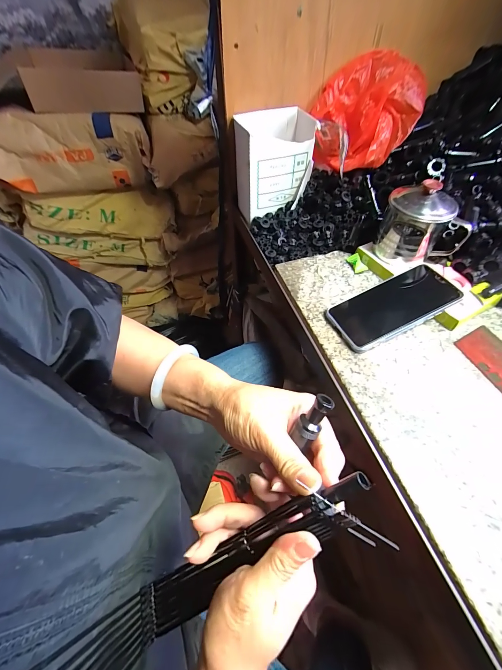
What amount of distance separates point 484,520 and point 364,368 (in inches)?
6.32

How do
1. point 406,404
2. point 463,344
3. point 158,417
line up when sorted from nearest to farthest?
point 406,404 < point 463,344 < point 158,417

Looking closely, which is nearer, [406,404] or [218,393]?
[218,393]

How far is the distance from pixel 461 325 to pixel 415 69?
431mm

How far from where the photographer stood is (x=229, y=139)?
466mm

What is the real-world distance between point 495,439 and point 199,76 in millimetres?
957

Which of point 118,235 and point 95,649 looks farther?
point 118,235

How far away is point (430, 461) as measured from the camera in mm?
263

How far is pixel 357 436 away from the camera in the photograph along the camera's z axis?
30.77 inches

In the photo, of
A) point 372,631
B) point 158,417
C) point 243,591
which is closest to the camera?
point 243,591

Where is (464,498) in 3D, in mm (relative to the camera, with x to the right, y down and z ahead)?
(187, 142, 243)

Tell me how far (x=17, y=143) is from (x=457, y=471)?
1129 millimetres

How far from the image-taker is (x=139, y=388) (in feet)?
0.919

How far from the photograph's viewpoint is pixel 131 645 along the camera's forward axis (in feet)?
0.723

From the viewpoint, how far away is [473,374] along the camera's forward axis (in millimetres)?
319

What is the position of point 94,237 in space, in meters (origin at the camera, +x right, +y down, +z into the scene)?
(-0.557, -0.349, 0.993)

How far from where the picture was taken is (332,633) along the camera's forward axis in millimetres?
568

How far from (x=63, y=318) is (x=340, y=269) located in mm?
372

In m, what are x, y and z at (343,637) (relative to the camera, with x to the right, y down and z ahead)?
(0.188, 0.613, 0.565)

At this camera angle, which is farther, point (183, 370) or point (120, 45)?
point (120, 45)

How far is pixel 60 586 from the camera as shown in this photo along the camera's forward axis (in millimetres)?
148

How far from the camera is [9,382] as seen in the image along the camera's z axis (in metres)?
0.159

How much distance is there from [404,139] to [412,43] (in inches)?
6.66
